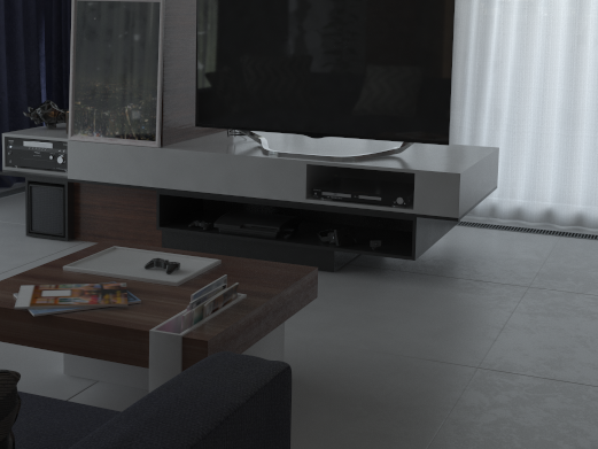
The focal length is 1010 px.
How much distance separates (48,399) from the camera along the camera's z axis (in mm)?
2279

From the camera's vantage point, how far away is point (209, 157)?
460 cm

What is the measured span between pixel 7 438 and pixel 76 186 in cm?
367

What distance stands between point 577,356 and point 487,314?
1.68 ft

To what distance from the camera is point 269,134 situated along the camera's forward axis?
17.2 feet

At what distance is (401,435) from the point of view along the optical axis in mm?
2892

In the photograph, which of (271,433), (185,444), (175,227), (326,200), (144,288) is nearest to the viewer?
(185,444)

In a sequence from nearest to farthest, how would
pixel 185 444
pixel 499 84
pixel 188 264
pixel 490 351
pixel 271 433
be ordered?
1. pixel 185 444
2. pixel 271 433
3. pixel 188 264
4. pixel 490 351
5. pixel 499 84

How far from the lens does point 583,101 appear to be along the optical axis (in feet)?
17.9

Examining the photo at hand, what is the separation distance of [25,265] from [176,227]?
2.31ft

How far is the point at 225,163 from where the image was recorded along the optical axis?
4578mm

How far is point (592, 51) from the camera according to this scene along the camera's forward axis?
5401mm

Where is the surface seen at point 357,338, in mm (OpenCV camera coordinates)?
(208, 403, 3693)

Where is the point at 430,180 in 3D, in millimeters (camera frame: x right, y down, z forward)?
(549, -184, 4246)

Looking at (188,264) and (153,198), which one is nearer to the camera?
(188,264)

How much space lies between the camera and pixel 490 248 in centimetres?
508

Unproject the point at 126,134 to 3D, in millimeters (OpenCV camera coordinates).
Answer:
(-815, -424, 4756)

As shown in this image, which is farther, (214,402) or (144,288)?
(144,288)

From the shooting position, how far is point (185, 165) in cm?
465

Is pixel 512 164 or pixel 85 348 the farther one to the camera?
pixel 512 164

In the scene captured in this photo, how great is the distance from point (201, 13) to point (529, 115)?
1974mm

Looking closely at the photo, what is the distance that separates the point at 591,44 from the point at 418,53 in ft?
4.87

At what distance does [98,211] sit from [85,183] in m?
0.16
